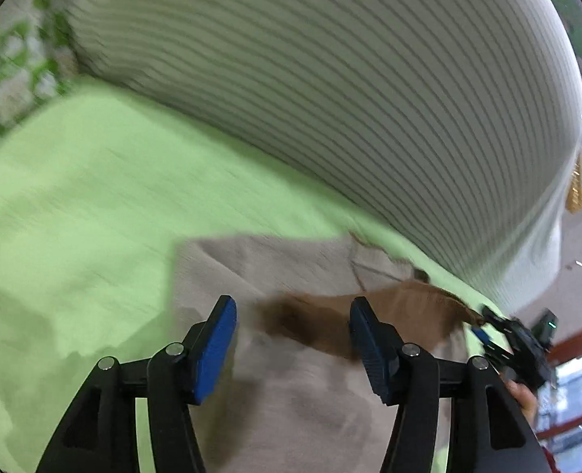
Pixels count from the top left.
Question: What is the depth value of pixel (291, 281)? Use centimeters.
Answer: Around 17.8 cm

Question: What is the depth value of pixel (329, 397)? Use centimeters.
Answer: Around 15.2 cm

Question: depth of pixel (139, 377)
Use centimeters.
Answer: Around 6.3 cm

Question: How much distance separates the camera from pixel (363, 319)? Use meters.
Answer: Around 0.098 m

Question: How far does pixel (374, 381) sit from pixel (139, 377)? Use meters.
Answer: Around 0.083 m

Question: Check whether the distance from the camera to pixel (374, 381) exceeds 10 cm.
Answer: No

